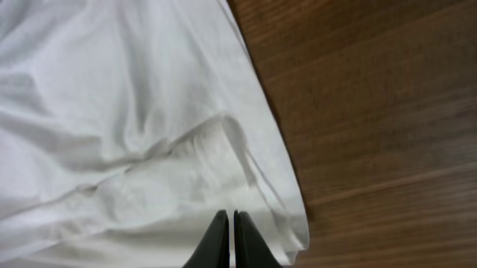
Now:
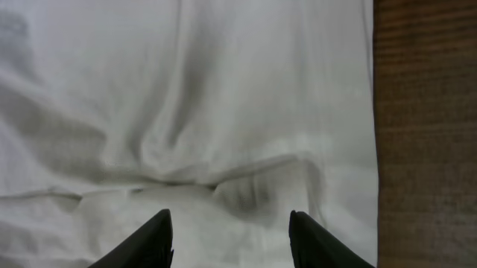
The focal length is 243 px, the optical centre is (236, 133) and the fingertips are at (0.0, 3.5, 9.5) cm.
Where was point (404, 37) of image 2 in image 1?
[255, 17]
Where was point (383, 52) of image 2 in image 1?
[248, 30]
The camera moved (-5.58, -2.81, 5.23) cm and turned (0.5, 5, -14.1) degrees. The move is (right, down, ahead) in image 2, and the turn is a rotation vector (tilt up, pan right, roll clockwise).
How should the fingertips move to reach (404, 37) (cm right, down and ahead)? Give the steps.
In image 1: (255, 17)
Lens distortion: small
Corrected for the turn = (255, 17) rotated by (-0.5, -5, 14.1) degrees = (261, 26)
Parallax in x = 261 - 404 = -143 px
Pixels from centre = 261 - 236 = 25 px
Depth = (focal length · move right - pixels from centre · move ahead) / parallax = (243 · (-5.58) - 25 · 5.23) / (-143) = (-1355.94 - 130.75) / (-143) = -1486.69 / (-143) = 10.4 cm
Right of the camera = (x - centre x) · depth / focal length = (404 - 236) · 10.4 / 243 = 7.2 cm
Down from the camera = (y - centre y) · depth / focal length = (37 - 133) · 10.4 / 243 = -4.1 cm
From the fingertips = (right, down, depth) - fingertips = (7.2, -4.1, 10.4) - (0.0, 3.5, 9.5) = (7.2, -7.6, 0.9) cm
Would closing now pinch that exact spot? no
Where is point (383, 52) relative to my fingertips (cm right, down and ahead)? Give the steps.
In image 1: (248, 30)
Lens distortion: small
Corrected for the turn = (248, 30) rotated by (-0.5, -5, 14.1) degrees = (251, 36)
Parallax in x = 251 - 383 = -132 px
Pixels from centre = 251 - 236 = 15 px
Depth = (focal length · move right - pixels from centre · move ahead) / parallax = (243 · (-5.58) - 15 · 5.23) / (-132) = (-1355.94 - 78.45) / (-132) = -1434.39 / (-132) = 10.9 cm
Right of the camera = (x - centre x) · depth / focal length = (383 - 236) · 10.9 / 243 = 6.6 cm
Down from the camera = (y - centre y) · depth / focal length = (52 - 133) · 10.9 / 243 = -3.6 cm
From the fingertips = (right, down, depth) - fingertips = (6.6, -3.6, 10.9) - (0.0, 3.5, 9.5) = (6.6, -7.1, 1.4) cm
Would closing now pinch that exact spot? no
